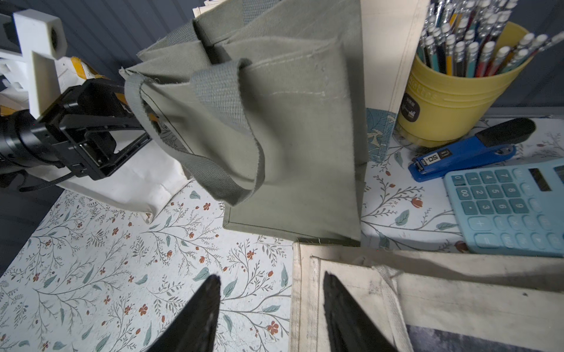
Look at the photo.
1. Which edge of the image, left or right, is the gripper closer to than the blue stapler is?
left
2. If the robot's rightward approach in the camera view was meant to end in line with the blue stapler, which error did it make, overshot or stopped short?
stopped short
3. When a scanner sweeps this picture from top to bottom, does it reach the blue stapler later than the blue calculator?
no
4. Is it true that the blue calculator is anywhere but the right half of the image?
no
